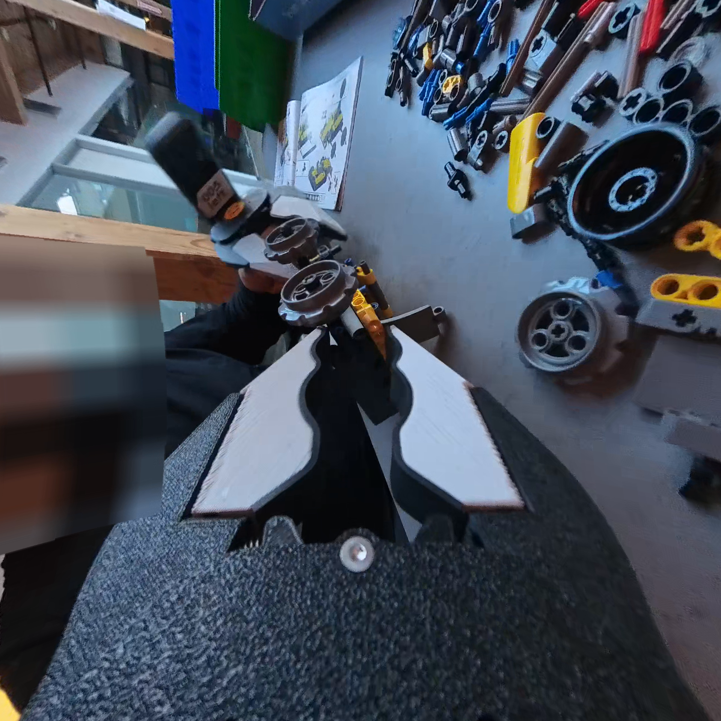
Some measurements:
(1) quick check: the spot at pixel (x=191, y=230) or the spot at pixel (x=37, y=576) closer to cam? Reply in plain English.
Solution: The spot at pixel (x=37, y=576) is closer to the camera.
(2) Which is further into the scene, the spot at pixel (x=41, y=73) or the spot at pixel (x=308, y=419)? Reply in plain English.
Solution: The spot at pixel (x=41, y=73) is more distant.
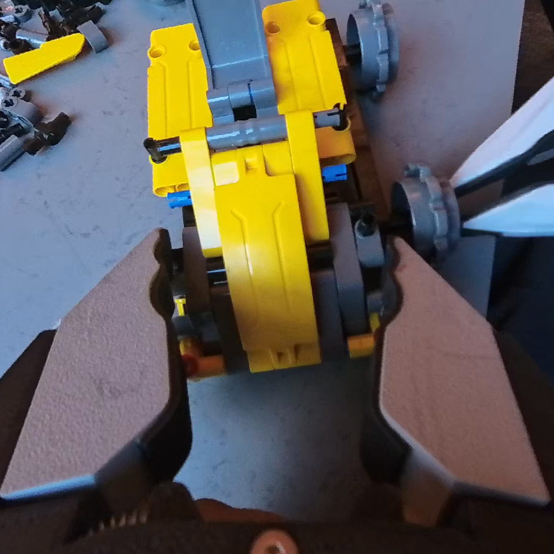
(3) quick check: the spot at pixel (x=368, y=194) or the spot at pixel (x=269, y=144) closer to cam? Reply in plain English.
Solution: The spot at pixel (x=269, y=144) is closer to the camera.
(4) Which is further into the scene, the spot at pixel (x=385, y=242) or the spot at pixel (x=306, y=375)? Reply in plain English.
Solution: The spot at pixel (x=306, y=375) is more distant.
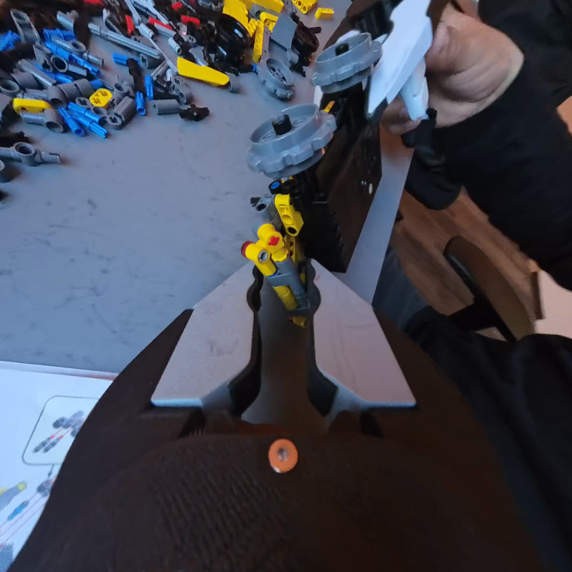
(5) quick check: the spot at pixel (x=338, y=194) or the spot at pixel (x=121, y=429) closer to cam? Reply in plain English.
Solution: The spot at pixel (x=121, y=429) is closer to the camera.
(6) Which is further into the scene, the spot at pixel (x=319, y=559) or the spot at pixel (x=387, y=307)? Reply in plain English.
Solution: The spot at pixel (x=387, y=307) is more distant.
